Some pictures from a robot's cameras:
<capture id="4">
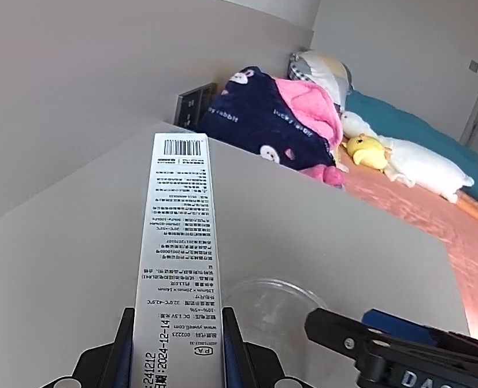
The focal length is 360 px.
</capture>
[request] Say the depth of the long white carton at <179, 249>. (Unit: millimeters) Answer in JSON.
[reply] {"value_mm": 120}
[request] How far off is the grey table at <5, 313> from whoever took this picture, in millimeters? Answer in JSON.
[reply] {"value_mm": 197}
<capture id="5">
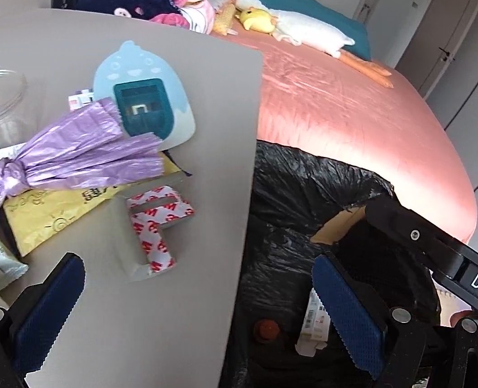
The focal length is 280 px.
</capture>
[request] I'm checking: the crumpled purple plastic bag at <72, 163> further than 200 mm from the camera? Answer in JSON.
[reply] {"value": false}
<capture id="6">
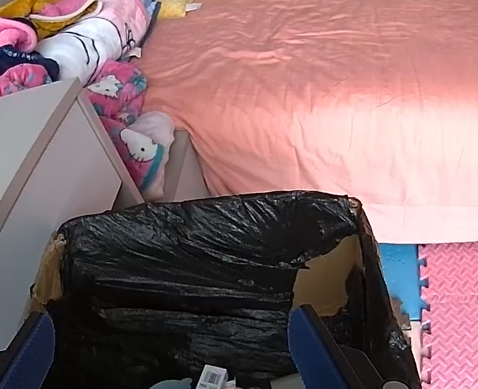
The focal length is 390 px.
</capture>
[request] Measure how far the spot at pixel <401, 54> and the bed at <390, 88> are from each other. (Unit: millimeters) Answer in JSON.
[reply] {"value_mm": 158}
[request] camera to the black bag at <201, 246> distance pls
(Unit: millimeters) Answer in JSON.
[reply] {"value_mm": 382}
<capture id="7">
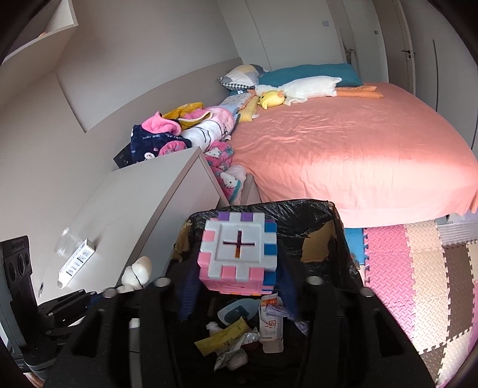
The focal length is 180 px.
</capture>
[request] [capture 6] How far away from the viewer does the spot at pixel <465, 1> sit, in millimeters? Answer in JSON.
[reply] {"value_mm": 997}
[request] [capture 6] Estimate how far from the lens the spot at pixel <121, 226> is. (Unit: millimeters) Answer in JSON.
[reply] {"value_mm": 381}
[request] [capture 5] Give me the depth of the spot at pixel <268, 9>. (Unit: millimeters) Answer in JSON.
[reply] {"value_mm": 1432}
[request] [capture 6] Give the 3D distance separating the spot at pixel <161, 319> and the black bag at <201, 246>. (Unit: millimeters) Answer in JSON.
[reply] {"value_mm": 136}
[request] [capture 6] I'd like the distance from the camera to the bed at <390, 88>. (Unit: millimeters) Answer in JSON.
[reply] {"value_mm": 769}
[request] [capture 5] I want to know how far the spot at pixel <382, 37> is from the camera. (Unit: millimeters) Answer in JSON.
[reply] {"value_mm": 3361}
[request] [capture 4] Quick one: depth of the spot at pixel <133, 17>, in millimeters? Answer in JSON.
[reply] {"value_mm": 365}
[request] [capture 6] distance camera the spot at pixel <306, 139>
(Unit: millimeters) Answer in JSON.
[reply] {"value_mm": 811}
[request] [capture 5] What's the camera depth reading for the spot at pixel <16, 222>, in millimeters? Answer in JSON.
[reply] {"value_mm": 142}
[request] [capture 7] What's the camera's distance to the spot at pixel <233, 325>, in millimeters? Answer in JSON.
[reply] {"value_mm": 357}
